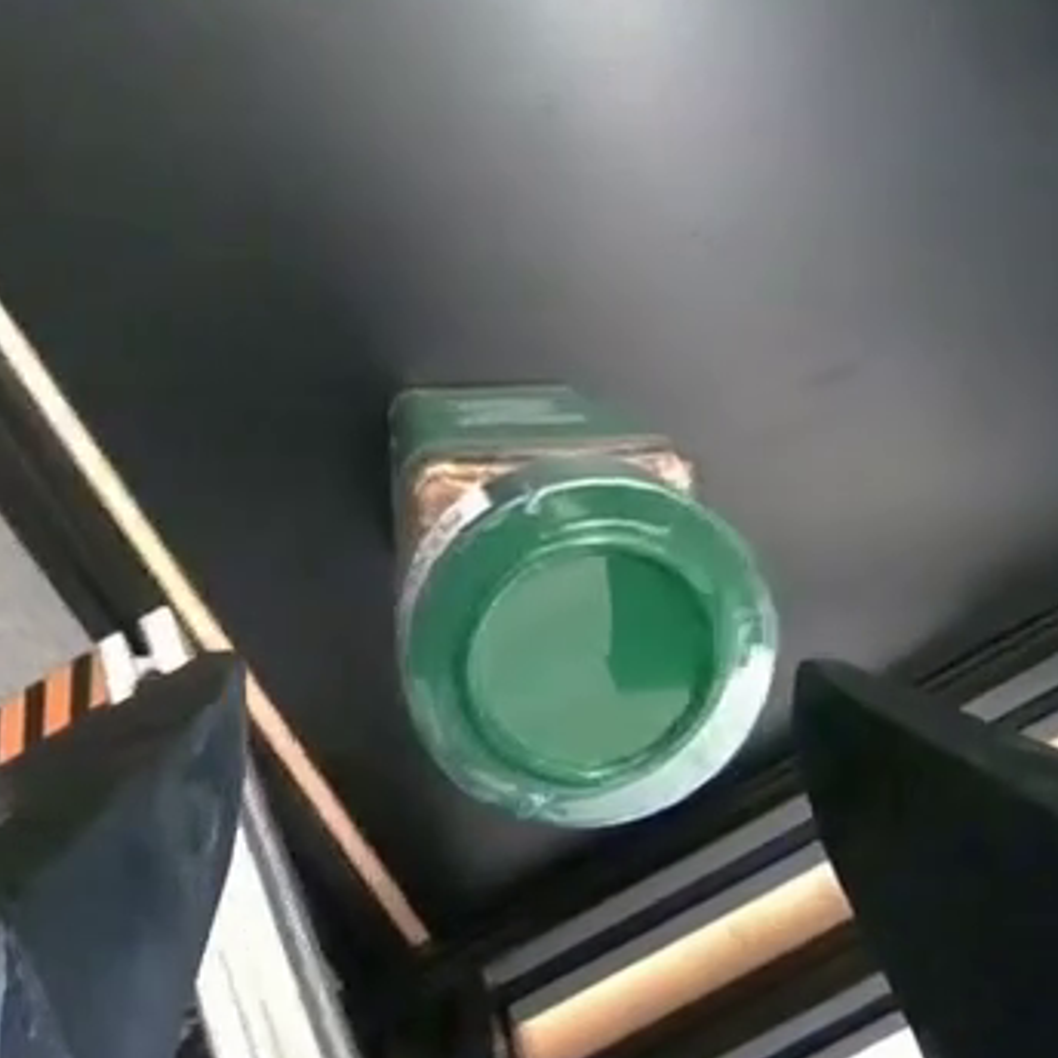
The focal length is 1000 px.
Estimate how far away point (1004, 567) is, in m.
0.239
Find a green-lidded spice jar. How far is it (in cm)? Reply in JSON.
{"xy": [585, 607], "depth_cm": 12.0}
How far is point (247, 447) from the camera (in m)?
0.219
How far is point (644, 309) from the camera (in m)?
0.217
